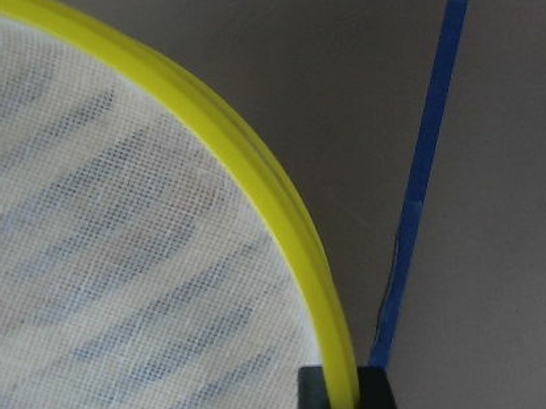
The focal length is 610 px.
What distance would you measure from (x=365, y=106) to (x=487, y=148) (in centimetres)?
6.4

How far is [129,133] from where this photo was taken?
16.1 centimetres

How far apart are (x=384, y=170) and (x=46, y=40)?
188 mm

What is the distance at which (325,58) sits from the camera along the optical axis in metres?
0.297

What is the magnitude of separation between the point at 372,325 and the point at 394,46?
0.142m

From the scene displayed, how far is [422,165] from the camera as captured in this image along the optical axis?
0.993 ft

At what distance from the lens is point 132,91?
15.8 cm

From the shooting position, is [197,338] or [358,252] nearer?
[197,338]

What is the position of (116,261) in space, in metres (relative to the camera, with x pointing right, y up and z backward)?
(-0.043, -0.016, -0.171)

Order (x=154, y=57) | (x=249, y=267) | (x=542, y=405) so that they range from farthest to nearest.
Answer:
1. (x=542, y=405)
2. (x=249, y=267)
3. (x=154, y=57)

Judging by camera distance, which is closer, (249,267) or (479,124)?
(249,267)

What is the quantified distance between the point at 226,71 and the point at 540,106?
156 millimetres

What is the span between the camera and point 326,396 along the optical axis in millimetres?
141

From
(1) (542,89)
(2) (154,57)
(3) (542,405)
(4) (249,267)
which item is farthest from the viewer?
(3) (542,405)

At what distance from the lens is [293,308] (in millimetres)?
160

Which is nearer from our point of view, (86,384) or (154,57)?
(154,57)

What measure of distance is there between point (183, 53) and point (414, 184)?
132 mm

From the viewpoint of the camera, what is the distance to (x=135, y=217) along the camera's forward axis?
0.167 m

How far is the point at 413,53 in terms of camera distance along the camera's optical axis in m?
0.294

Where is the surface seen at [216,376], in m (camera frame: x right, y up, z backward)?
(-0.015, -0.047, -0.170)

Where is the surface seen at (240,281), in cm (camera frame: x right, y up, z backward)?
(-0.9, -2.0, -16.4)

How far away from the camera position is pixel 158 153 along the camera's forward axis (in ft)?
0.528

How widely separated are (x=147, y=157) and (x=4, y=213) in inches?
1.73
